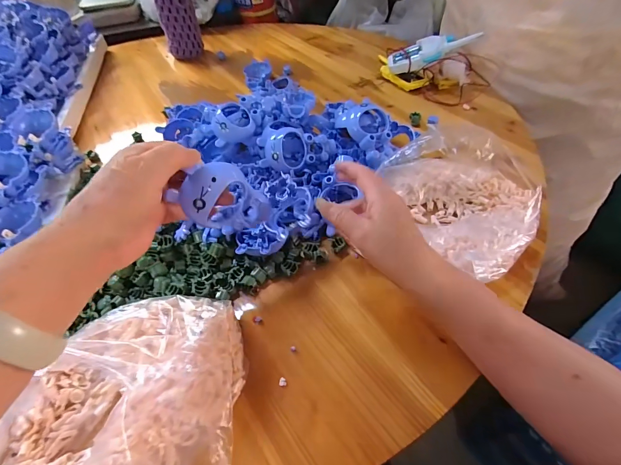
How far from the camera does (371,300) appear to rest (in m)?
0.36

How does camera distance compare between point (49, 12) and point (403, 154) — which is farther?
point (49, 12)

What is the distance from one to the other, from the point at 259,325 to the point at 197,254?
0.12 meters

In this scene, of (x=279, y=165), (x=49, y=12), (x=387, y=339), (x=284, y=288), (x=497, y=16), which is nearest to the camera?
(x=387, y=339)

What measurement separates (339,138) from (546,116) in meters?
0.46

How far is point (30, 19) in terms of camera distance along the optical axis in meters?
0.70

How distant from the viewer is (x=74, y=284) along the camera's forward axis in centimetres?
19.3

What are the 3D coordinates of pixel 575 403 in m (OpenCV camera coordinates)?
(0.192, 0.125, 0.236)

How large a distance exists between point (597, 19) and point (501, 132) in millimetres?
225

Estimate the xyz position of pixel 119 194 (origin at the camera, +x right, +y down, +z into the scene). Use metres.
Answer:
(-0.118, -0.024, 0.201)

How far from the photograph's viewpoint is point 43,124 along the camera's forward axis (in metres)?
0.49

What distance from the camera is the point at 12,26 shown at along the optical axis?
25.93 inches

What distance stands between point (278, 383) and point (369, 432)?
0.294 ft

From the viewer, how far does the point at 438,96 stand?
639 millimetres

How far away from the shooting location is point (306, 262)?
0.39 meters

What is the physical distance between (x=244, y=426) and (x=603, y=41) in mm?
766

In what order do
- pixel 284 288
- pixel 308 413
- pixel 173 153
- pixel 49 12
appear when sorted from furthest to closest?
pixel 49 12 → pixel 284 288 → pixel 308 413 → pixel 173 153

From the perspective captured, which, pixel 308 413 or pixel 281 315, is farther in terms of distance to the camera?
pixel 281 315

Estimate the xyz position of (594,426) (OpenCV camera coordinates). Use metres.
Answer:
(0.200, 0.136, 0.228)

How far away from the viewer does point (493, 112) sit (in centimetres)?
57.8

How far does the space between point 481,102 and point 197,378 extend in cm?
63.5

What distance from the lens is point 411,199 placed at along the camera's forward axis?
1.447ft

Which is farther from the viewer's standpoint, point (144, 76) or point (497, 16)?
point (144, 76)
